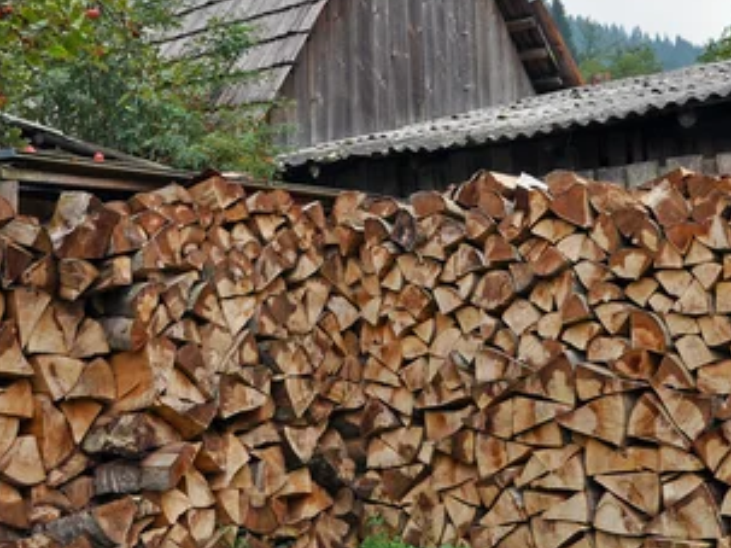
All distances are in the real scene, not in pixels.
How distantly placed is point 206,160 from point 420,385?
354 cm

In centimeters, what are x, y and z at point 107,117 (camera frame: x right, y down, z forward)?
(-212, -130, 875)

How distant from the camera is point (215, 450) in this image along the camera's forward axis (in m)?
4.94

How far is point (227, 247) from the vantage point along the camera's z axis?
5137 millimetres

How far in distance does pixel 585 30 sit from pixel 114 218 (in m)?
77.5

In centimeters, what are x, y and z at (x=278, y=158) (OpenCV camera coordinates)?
(-75, -100, 909)

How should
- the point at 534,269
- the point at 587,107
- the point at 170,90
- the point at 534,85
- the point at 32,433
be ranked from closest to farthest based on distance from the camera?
the point at 32,433, the point at 534,269, the point at 587,107, the point at 170,90, the point at 534,85

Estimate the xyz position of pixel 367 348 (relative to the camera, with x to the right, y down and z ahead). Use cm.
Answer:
(2, 41, 585)

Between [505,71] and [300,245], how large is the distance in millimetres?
8867

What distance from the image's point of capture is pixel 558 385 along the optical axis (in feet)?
16.6

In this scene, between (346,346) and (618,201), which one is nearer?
(618,201)

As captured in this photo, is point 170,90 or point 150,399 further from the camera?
point 170,90

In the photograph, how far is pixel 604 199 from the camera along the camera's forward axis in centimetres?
494

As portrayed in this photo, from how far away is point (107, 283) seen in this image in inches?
177

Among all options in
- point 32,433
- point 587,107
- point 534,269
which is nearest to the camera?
point 32,433

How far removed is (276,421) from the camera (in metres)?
5.35

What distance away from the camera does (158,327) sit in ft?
15.4

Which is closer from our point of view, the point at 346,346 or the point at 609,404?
the point at 609,404

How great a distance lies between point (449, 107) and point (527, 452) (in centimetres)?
793

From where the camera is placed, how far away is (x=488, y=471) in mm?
5337

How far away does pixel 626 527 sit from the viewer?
4834 mm

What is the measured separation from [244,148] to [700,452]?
5029 millimetres

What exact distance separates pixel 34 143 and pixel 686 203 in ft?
14.9
